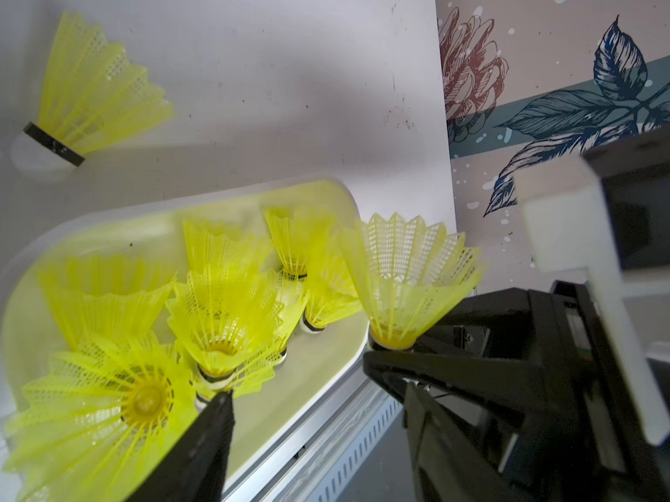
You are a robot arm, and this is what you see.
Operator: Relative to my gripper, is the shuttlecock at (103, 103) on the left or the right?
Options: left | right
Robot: left
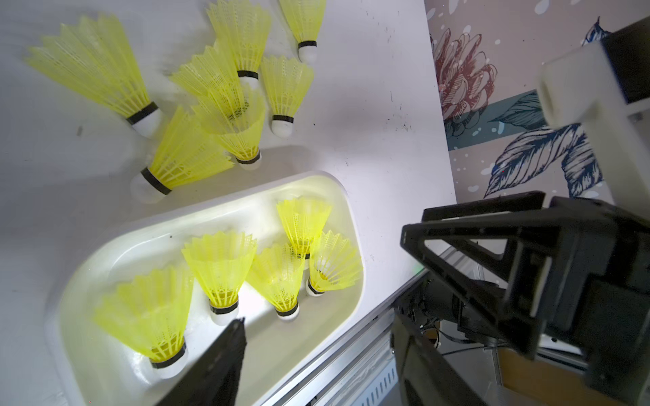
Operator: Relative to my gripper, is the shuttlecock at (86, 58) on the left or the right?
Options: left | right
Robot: left
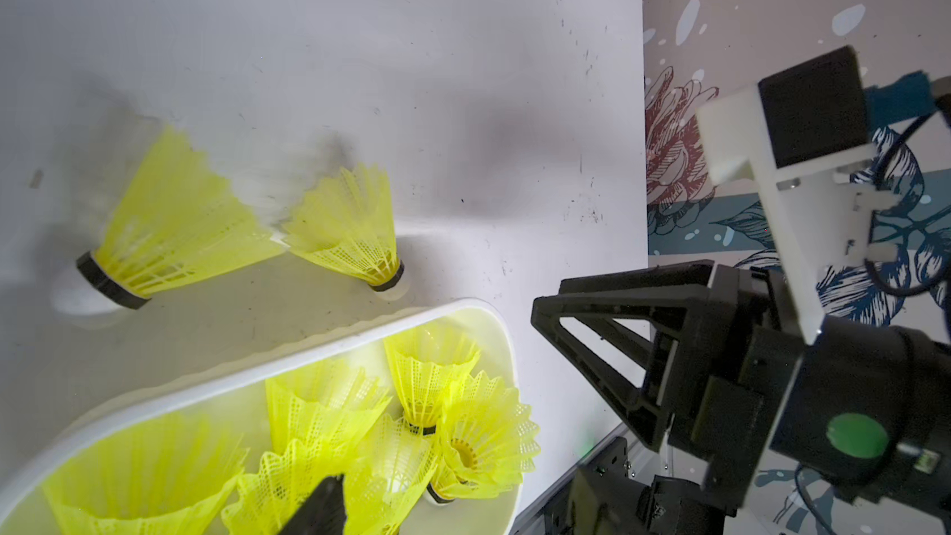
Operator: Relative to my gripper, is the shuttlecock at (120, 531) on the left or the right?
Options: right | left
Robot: left
